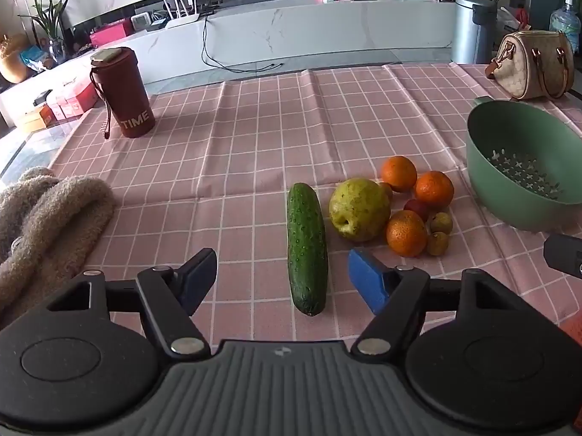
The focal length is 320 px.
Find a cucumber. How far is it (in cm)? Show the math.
Pixel: (307, 246)
Edges: (287, 249), (326, 249)
Span in the image = 326 - 287 = 39 px
Actual span ~ 3.6 cm
Depth = focal length * actual span / span in the image = 320 * 3.6 / 39 = 29.5 cm
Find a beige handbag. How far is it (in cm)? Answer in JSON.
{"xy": [534, 64], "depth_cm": 43.2}
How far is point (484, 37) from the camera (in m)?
1.283
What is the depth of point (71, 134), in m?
0.583
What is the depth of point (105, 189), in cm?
38.0
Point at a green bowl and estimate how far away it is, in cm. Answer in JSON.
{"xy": [534, 173], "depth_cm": 34.4}
